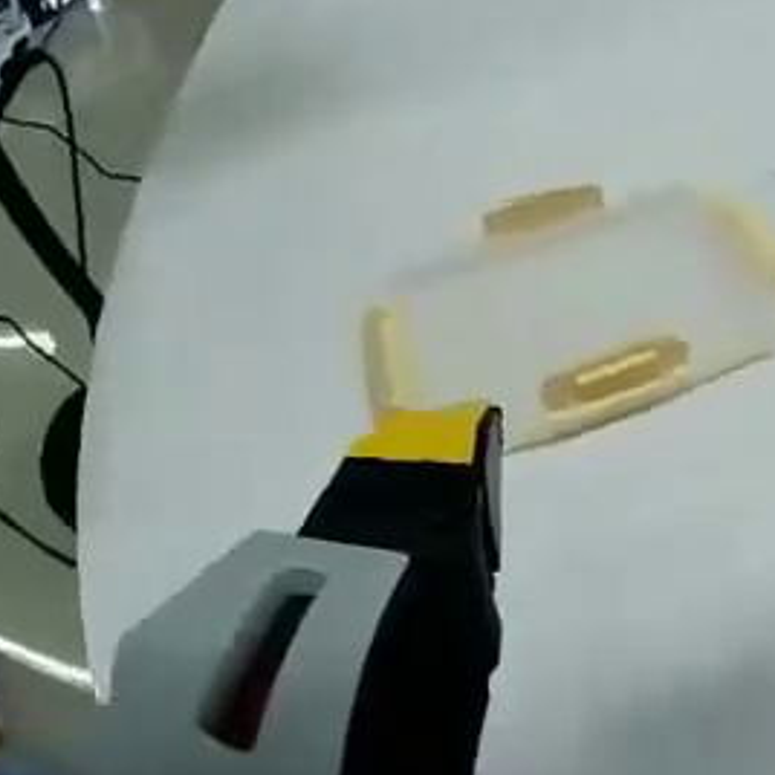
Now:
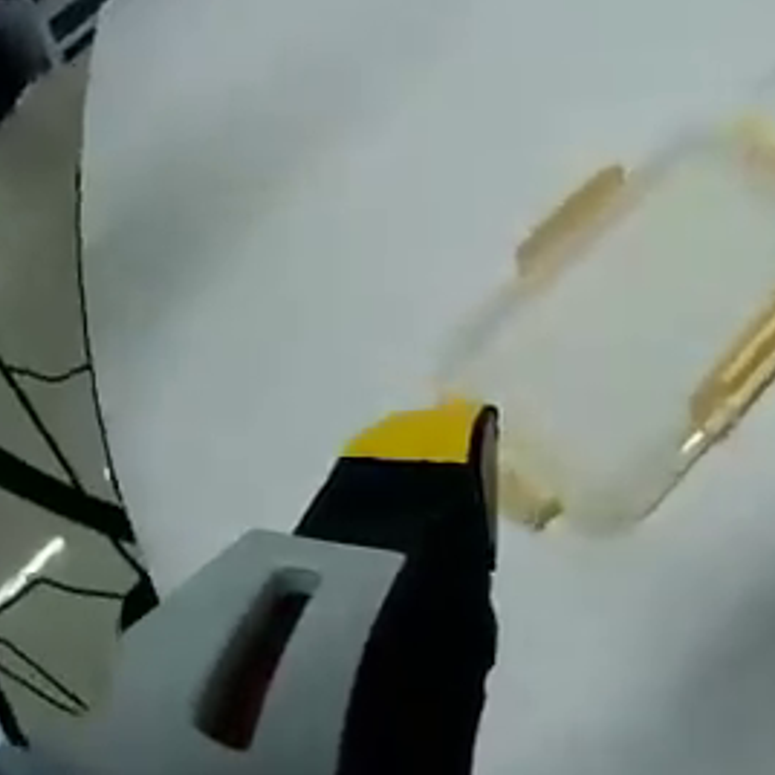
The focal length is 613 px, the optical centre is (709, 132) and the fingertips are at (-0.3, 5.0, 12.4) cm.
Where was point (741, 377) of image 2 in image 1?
[599, 390]
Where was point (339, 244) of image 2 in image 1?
[364, 168]
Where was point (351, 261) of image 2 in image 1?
[365, 183]
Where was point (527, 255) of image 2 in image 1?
[493, 224]
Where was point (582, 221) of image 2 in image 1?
[552, 220]
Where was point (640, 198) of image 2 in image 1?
[615, 224]
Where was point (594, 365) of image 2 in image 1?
[498, 334]
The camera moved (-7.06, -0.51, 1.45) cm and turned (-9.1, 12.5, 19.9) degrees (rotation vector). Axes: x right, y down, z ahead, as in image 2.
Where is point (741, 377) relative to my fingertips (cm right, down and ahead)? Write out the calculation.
Match in image 1: (599, 390)
Lens distortion: large, but it mostly cancels out here
With the camera's turn undone = (599, 390) rotated by (9.1, -12.5, -19.9) degrees = (546, 337)
Shift in x = 546 − 741 = -195 px
Pixels from centre = 546 − 709 = -163 px
Depth = (focal length × move right − pixels from centre × move ahead) / shift = (613 × (-7.06) − (-163) × 1.45) / (-195) = (-4327.78 − (-236.35)) / (-195) = -4091.43 / (-195) = 21.0 cm
Right of the camera ≈ 1.2 cm
Down from the camera ≈ 8.9 cm
From the fingertips = (right, down, depth) − fingertips = (1.2, 8.9, 21.0) − (-0.3, 5.0, 12.4) = (1.5, 3.9, 8.6) cm
Between the fingers? no
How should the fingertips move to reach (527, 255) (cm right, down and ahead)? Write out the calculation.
Match in image 1: (493, 224)
Lens distortion: small
With the camera's turn undone = (493, 224) rotated by (9.1, -12.5, -19.9) degrees = (370, 229)
Shift in x = 370 − 527 = -157 px
Pixels from centre = 370 − 709 = -339 px
Depth = (focal length × move right − pixels from centre × move ahead) / shift = (613 × (-7.06) − (-339) × 1.45) / (-157) = (-4327.78 − (-491.55)) / (-157) = -3836.23 / (-157) = 24.4 cm
Right of the camera ≈ -7.6 cm
Down from the camera ≈ 5.2 cm
From the fingertips = (right, down, depth) − fingertips = (-7.6, 5.2, 24.4) − (-0.3, 5.0, 12.4) = (-7.3, 0.2, 12.0) cm
Between the fingers? no
